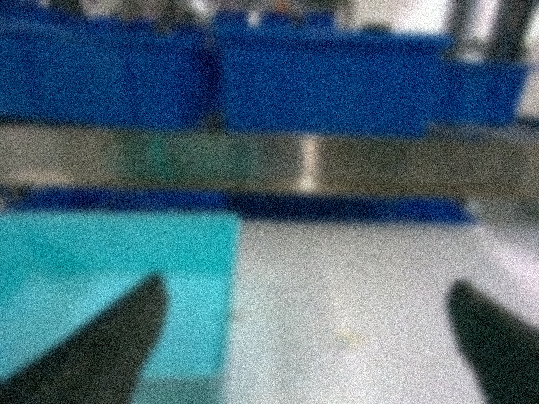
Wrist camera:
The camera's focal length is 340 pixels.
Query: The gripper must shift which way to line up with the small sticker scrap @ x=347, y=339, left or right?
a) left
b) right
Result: b) right
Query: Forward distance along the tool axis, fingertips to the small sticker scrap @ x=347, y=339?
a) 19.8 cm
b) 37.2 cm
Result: a) 19.8 cm
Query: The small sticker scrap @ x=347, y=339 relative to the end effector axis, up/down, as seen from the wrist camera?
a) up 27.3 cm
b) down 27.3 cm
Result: b) down 27.3 cm
